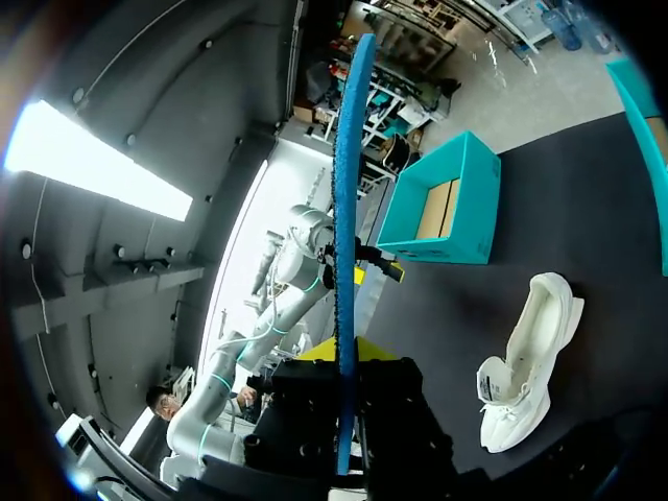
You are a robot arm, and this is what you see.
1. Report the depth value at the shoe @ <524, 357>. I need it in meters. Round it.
0.24 meters
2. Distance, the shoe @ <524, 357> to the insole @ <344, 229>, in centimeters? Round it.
36 centimeters
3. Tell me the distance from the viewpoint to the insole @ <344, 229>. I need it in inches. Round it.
3 inches
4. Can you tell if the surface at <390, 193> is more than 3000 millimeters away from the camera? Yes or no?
no
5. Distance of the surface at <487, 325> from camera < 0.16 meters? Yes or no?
no
